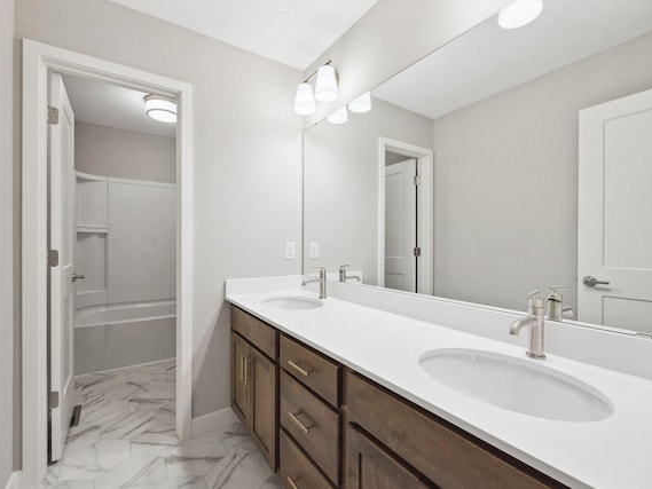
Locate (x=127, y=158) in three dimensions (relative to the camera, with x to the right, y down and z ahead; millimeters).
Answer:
(-2152, -933, 3417)

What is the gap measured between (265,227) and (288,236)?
0.59 ft

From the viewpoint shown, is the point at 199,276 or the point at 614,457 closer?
the point at 614,457

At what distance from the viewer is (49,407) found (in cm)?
158

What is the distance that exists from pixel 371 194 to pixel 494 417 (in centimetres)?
131

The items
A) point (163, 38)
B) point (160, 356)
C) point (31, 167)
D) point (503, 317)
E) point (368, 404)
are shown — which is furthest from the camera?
point (160, 356)

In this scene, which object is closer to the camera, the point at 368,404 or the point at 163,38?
the point at 368,404

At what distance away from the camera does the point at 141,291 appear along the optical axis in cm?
334

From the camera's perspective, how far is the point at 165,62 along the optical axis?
178 centimetres

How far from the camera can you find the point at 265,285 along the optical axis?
2096 mm

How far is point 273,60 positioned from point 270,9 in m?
0.45

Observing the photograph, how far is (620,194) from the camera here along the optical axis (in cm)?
84

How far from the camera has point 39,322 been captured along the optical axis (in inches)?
57.7

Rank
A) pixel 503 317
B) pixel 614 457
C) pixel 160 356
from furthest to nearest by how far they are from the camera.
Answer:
1. pixel 160 356
2. pixel 503 317
3. pixel 614 457

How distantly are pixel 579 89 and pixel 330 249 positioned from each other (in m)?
1.43

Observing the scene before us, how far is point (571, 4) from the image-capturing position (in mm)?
948

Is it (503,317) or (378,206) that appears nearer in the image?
(503,317)

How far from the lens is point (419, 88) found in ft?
4.72

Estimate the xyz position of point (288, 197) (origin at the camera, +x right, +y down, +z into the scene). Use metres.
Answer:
(-0.26, -0.33, 2.20)

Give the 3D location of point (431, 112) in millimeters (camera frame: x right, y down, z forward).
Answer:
(457, -571, 1371)

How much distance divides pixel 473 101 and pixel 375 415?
3.79 feet

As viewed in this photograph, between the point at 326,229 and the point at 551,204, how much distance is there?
52.0 inches

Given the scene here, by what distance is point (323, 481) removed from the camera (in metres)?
1.02
